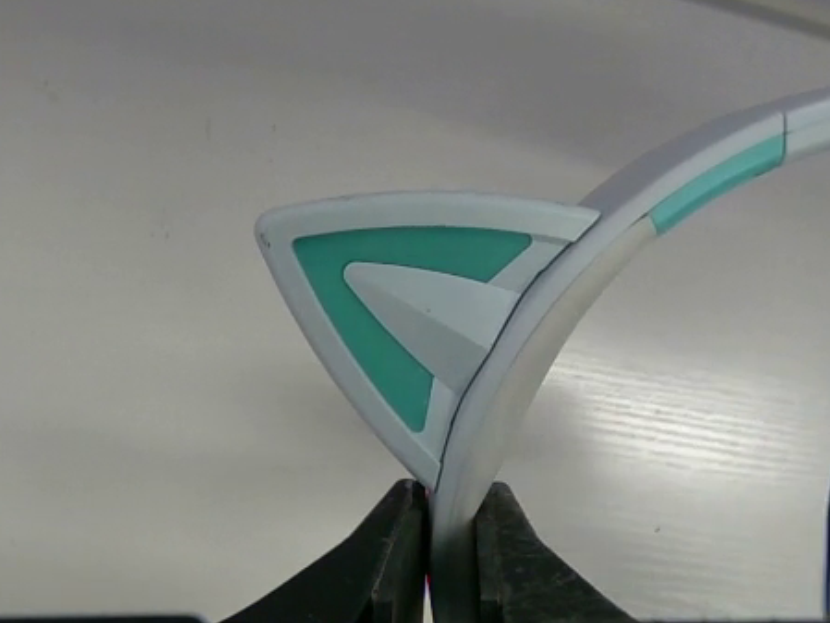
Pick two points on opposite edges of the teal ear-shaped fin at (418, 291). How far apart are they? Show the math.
True span ≈ 3.8 cm
Endpoints: (285, 209), (496, 339)
Apparent span = sqrt((496 - 285)^2 + (339 - 209)^2) = 248 px
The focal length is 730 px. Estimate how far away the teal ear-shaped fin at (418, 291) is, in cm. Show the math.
Distance = focal length * true span / apparent span = 730 * 3.8 / 248 = 11.2 cm
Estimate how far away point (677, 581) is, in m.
0.351
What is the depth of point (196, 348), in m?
0.328
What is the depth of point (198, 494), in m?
0.322
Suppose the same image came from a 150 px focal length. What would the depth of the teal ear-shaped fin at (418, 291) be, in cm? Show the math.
Distance = focal length * true span / apparent span = 150 * 3.8 / 248 = 2.3 cm
